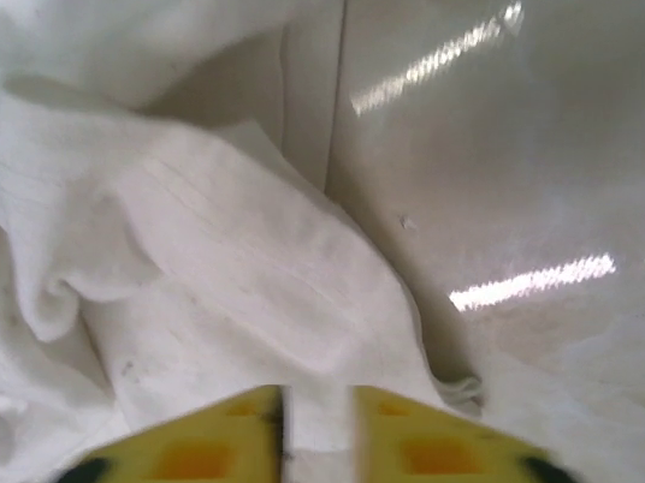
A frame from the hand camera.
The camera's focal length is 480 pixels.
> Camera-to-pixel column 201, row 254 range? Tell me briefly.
5.3 in, roughly.
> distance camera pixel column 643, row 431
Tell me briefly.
Roughly 5.0 in from the viewpoint.
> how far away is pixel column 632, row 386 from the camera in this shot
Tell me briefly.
4.8 in from the camera.
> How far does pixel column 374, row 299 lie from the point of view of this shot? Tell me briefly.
Close to 5.1 in.
